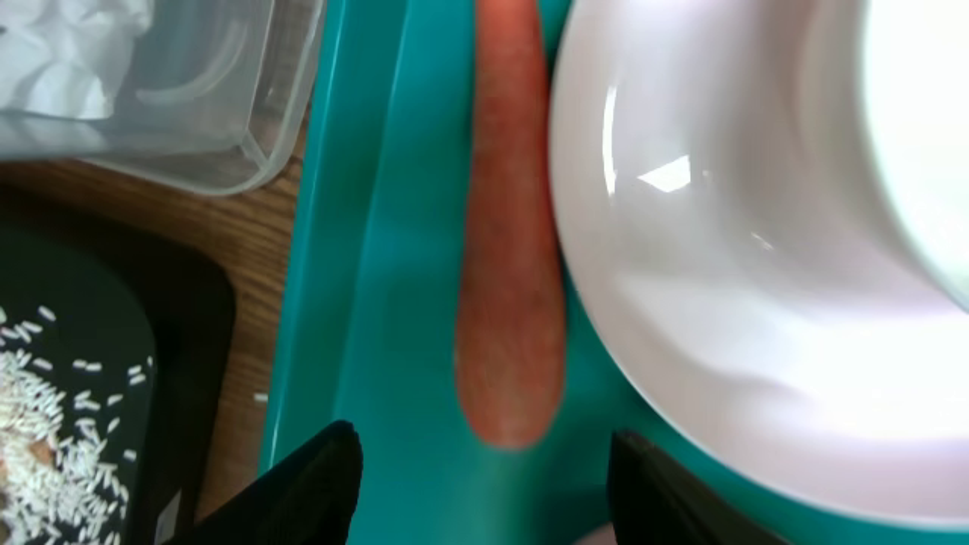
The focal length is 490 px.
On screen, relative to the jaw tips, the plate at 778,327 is higher.
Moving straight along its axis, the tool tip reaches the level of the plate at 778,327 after 42 mm.
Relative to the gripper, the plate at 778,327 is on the right.
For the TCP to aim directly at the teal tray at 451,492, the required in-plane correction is 10 mm to the left and 62 mm down.
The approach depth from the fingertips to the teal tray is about 42 mm.
